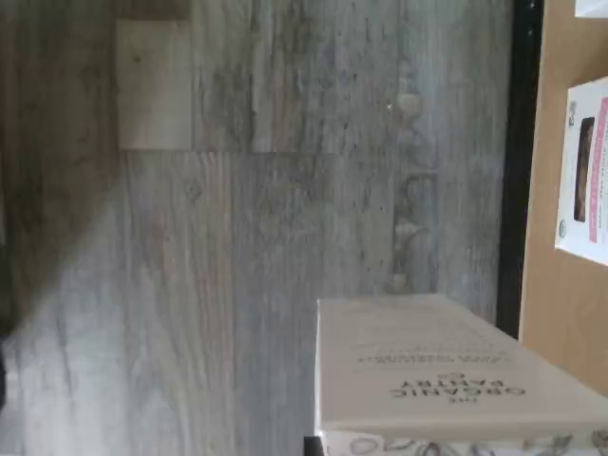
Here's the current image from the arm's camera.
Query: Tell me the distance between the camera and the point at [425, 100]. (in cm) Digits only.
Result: 49.4
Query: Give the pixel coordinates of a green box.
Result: no green box in this image
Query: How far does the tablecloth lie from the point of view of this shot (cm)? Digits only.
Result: not in view
